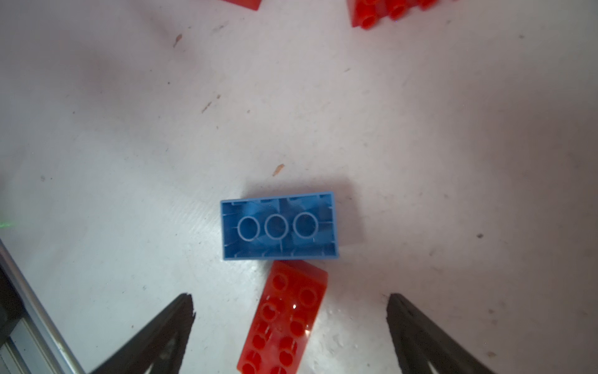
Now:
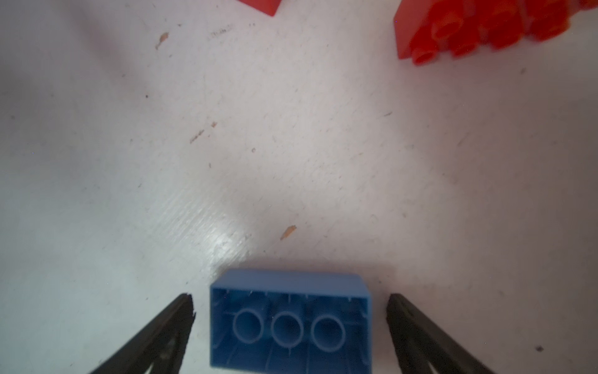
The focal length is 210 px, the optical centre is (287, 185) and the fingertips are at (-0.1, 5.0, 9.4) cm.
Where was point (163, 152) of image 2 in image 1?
[182, 122]
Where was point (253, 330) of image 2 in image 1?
[252, 232]
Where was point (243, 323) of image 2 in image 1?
[244, 227]
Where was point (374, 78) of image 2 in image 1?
[335, 44]
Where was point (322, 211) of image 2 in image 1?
[302, 150]
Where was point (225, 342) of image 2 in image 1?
[233, 242]
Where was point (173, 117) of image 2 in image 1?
[188, 95]
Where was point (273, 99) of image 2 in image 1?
[261, 72]
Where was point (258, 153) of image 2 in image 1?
[252, 113]
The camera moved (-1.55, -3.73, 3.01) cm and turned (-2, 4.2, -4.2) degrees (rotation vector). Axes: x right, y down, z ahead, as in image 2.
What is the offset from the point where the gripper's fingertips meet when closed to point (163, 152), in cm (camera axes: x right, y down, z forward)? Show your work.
Match in image 1: (182, 122)
Lens distortion: small
Corrected for the turn = (182, 122) rotated by (2, -4.2, 4.2) degrees = (166, 103)
Disparity in y = 103 - 152 = -49 px
Pixels from centre = 103 - 185 = -82 px
Depth = (focal length * move down - pixels from centre * move ahead) / disparity = (210 * (-3.73) - (-82) * 3.01) / (-49) = (-783.3 - (-246.82)) / (-49) = -536.48 / (-49) = 10.9 cm
Right of the camera = (x - centre x) * depth / focal length = (163 - 287) * 10.9 / 210 = -6.4 cm
Down from the camera = (y - centre y) * depth / focal length = (152 - 185) * 10.9 / 210 = -1.7 cm
Offset = (right, down, depth) - fingertips = (-6.4, -1.7, 10.9) - (-0.1, 5.0, 9.4) = (-6.3, -6.7, 1.5) cm
Is that point where the fingertips would close? no
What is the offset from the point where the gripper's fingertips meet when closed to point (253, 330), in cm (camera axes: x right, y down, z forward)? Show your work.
Match in image 1: (252, 232)
Lens distortion: small
Corrected for the turn = (252, 232) rotated by (2, -4.2, 4.2) degrees = (233, 222)
Disparity in y = 222 - 330 = -108 px
Pixels from centre = 222 - 185 = 37 px
Depth = (focal length * move down - pixels from centre * move ahead) / disparity = (210 * (-3.73) - 37 * 3.01) / (-108) = (-783.3 - 111.37) / (-108) = -894.67 / (-108) = 8.3 cm
Right of the camera: about -1.3 cm
Down from the camera: about 5.4 cm
Offset = (right, down, depth) - fingertips = (-1.3, 5.4, 8.3) - (-0.1, 5.0, 9.4) = (-1.2, 0.4, -1.1) cm
Is that point where the fingertips would close? yes
